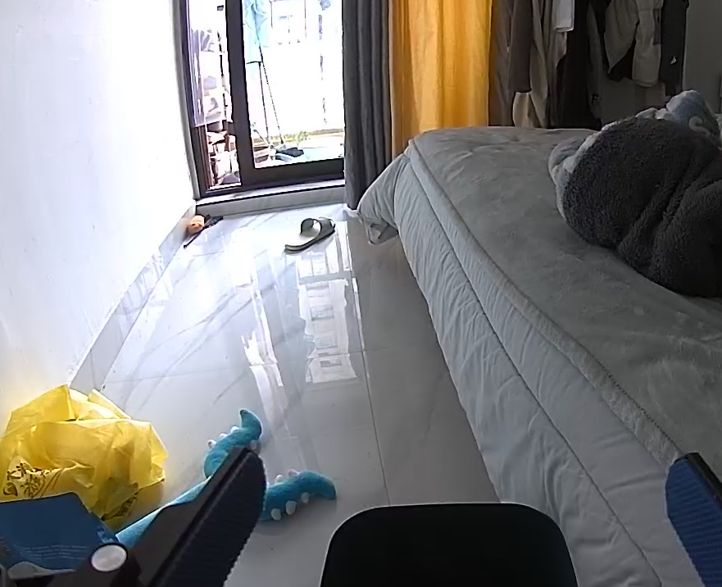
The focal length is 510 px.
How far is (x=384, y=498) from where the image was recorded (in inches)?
31.75

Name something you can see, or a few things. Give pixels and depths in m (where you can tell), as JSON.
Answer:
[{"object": "teal plush toy", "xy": [295, 492], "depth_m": 0.801}, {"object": "crumpled yellow plastic bag", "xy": [73, 450], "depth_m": 0.758}, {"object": "blue packet", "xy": [31, 536]}]

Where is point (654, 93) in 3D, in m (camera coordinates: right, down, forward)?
(1.289, -0.942, 1.886)

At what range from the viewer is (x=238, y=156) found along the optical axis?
7.660ft

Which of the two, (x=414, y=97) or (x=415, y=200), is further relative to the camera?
(x=414, y=97)

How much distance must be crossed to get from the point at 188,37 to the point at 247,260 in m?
1.128

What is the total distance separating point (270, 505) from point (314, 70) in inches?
79.14

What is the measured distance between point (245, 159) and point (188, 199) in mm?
342

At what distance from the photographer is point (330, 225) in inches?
75.88

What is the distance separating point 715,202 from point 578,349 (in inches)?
8.63

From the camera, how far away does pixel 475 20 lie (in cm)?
181.0

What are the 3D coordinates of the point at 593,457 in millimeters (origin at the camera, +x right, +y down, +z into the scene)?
(175, 127, 343)

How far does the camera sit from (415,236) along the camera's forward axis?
41.03 inches

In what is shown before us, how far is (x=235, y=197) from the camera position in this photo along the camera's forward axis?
7.415ft

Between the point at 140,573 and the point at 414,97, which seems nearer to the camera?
the point at 140,573

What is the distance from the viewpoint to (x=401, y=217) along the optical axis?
3.895ft

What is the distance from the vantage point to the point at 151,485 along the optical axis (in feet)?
2.871

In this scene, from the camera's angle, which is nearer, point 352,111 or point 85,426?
point 85,426
